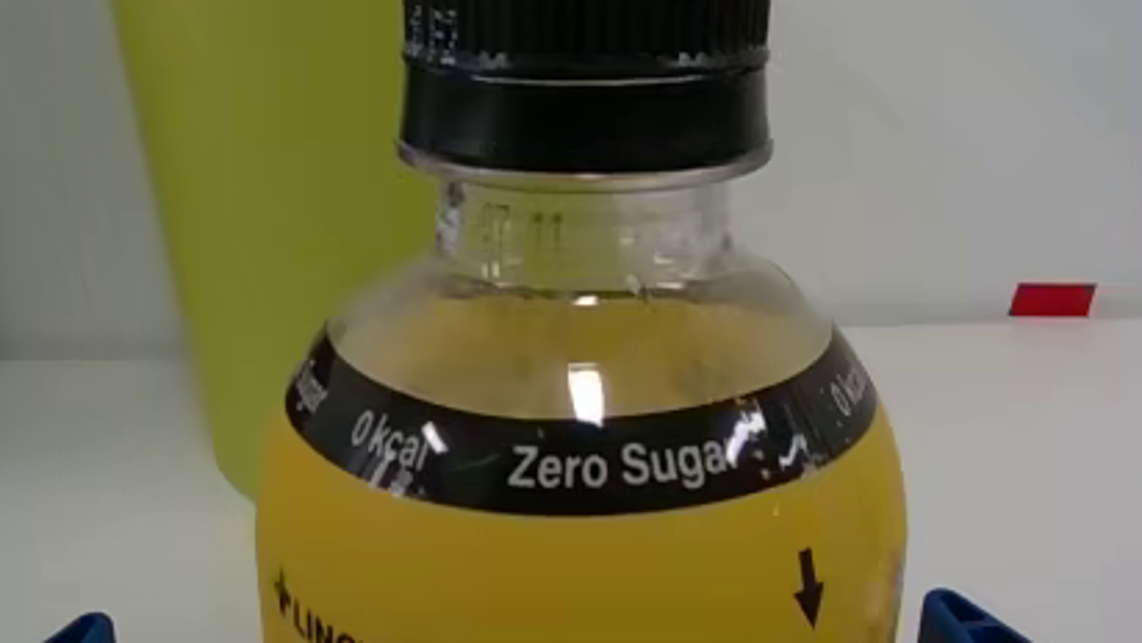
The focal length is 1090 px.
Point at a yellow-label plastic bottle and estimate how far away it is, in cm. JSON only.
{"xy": [580, 597], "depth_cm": 7.9}
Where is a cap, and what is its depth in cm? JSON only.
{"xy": [655, 23], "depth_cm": 7.9}
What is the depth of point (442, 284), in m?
0.093
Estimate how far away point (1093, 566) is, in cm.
35.3
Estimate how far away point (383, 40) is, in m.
0.310
